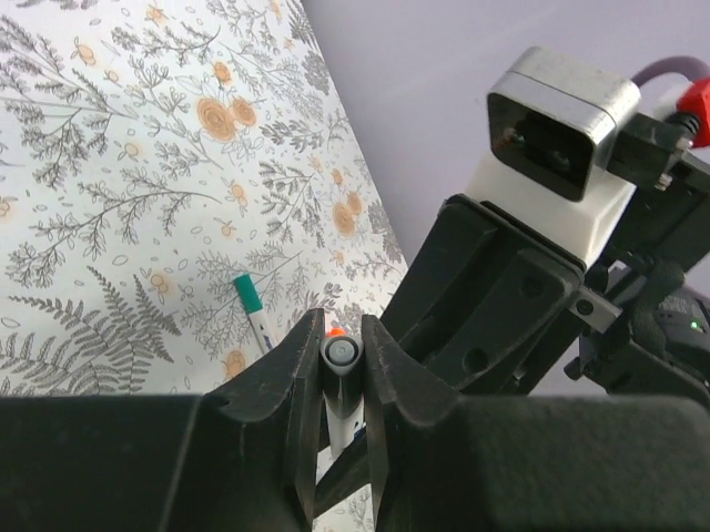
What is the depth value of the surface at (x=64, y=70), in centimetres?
27.4 cm

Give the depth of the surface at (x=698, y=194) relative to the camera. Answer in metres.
0.188 m

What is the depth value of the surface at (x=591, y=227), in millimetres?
155 mm

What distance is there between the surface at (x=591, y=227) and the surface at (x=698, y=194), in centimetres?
7.5 cm

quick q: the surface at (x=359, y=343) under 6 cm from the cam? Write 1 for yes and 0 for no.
0

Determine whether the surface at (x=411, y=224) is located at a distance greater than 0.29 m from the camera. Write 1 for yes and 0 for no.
1

